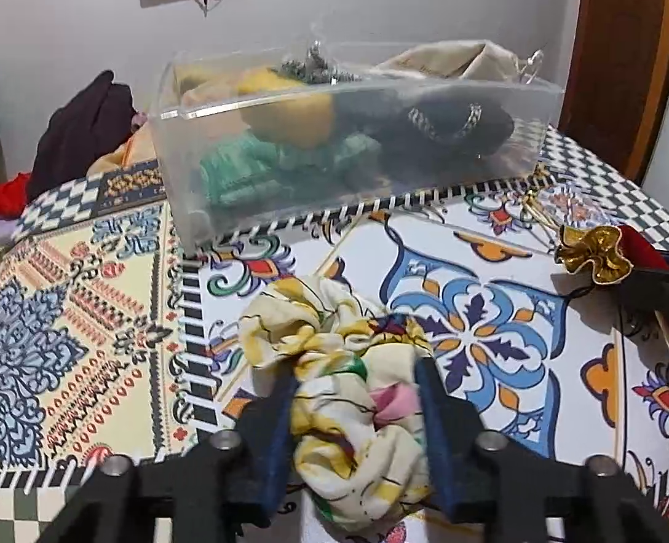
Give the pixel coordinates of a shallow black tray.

not found

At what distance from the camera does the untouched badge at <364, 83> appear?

not in this picture

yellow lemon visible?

no

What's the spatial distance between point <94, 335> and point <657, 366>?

0.264 meters

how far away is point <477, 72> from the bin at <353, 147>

0.098 meters

